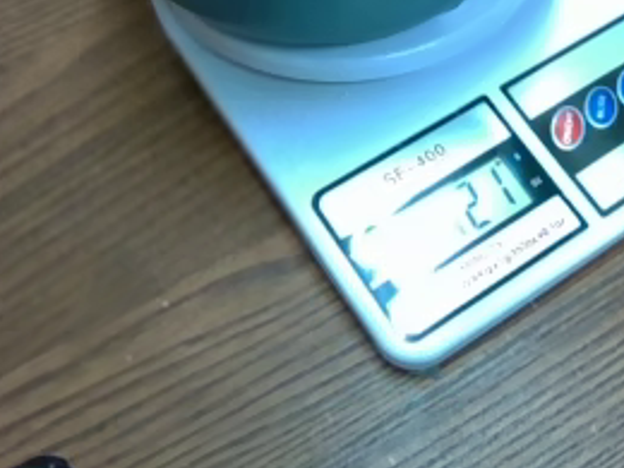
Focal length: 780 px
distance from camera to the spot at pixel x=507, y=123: 25 centimetres
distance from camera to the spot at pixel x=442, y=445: 22 centimetres
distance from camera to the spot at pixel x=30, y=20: 32 centimetres
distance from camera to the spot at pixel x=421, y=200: 24 centimetres
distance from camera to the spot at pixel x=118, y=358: 25 centimetres
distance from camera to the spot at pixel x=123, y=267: 27 centimetres
